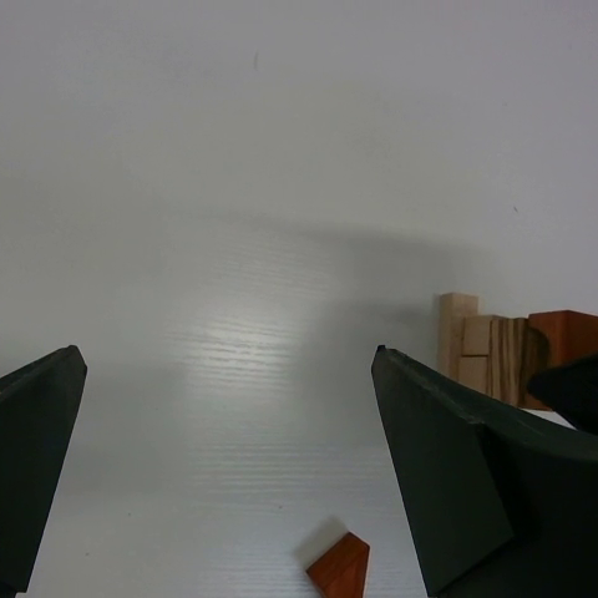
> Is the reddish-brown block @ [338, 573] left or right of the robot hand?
Right for the reddish-brown block @ [338, 573].
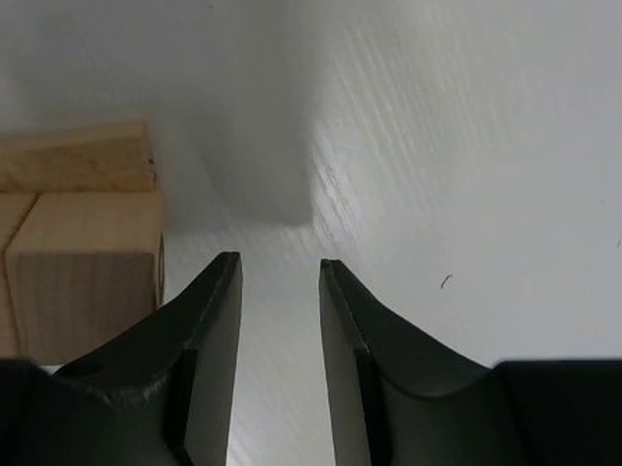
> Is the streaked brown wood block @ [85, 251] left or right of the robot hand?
Left for the streaked brown wood block @ [85, 251].
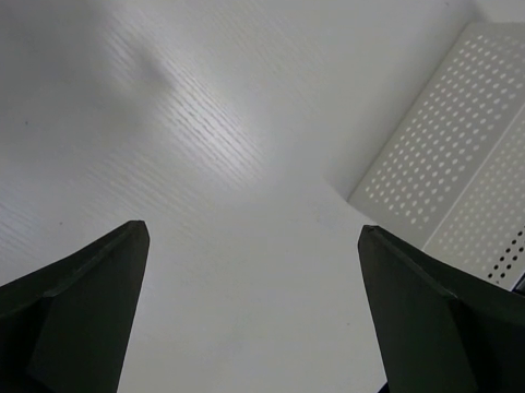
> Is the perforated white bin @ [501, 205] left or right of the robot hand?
Right for the perforated white bin.
